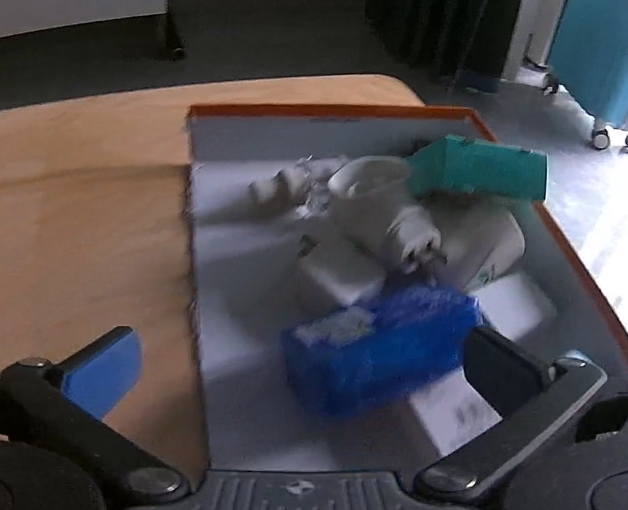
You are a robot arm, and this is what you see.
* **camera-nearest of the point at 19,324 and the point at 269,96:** point at 19,324
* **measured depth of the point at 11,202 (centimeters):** 30.5
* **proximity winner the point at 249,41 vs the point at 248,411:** point at 248,411
